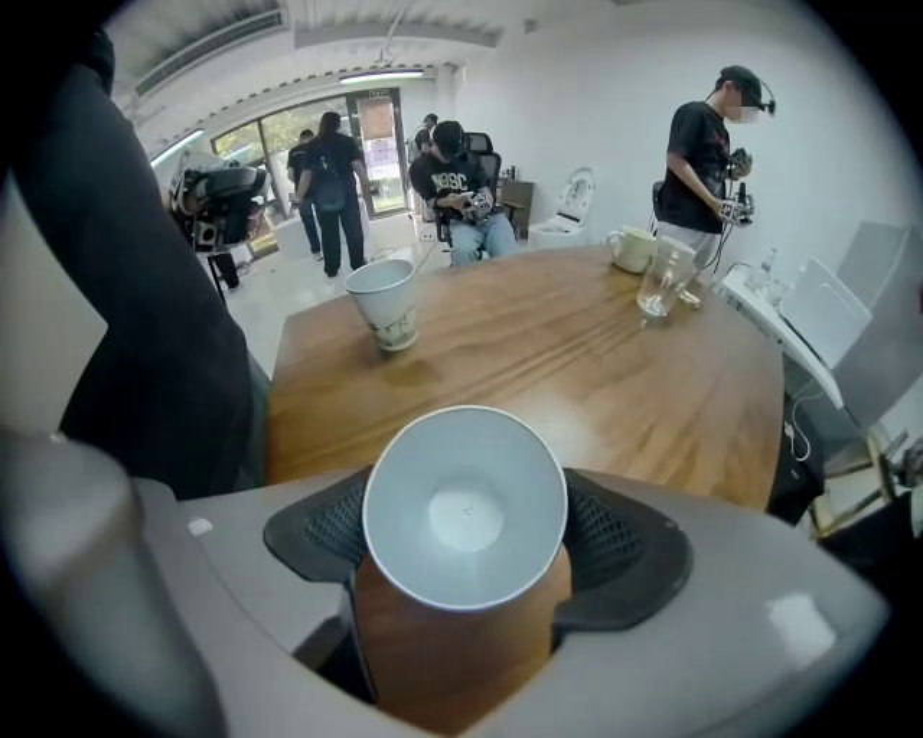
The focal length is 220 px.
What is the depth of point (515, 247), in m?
1.253
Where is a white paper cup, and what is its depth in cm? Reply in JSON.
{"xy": [382, 313], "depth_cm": 20.7}
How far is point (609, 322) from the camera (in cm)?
28.5
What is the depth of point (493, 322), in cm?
28.6
